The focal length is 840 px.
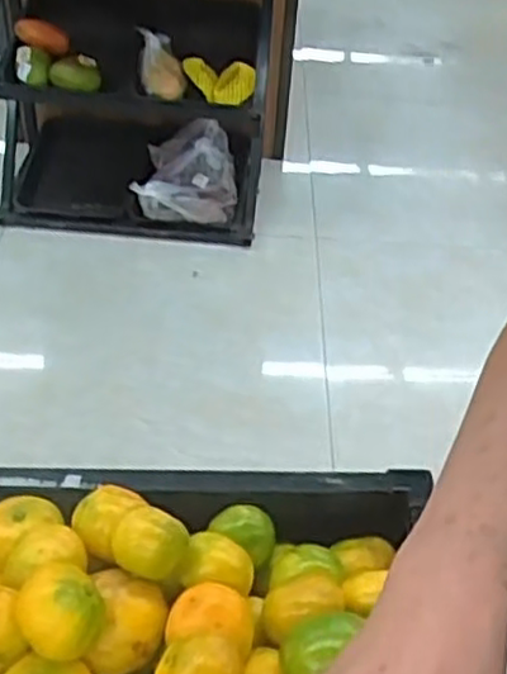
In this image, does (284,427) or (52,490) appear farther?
(284,427)

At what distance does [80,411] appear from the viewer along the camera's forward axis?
1663mm

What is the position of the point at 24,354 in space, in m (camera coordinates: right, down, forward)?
(-0.497, 0.035, 1.864)

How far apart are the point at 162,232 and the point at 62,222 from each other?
23.4 cm

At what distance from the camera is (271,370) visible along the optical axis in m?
1.865

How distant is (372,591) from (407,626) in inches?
10.59

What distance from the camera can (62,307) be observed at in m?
1.874

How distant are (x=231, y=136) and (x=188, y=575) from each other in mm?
1516

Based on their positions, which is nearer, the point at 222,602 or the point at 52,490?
the point at 222,602

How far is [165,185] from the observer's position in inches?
76.05

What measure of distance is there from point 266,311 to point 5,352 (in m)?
0.586

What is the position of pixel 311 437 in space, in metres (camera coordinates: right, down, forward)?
(0.116, 0.200, 1.688)

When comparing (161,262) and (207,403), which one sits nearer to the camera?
(207,403)

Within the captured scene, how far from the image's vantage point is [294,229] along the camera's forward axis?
2.101 meters

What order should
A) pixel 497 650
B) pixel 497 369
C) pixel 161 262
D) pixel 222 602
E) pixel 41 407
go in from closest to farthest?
pixel 497 650 → pixel 497 369 → pixel 222 602 → pixel 41 407 → pixel 161 262

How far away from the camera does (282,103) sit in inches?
79.41

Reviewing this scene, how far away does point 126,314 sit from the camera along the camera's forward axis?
1.884 m

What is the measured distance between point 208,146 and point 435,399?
81.1cm

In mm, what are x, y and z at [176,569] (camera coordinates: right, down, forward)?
(-49, 149, 558)

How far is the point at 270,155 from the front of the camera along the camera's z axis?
217.1cm

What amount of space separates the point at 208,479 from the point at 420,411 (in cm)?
109.6

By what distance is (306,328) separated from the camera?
6.437ft

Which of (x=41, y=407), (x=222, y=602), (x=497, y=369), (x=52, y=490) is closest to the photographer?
(x=497, y=369)
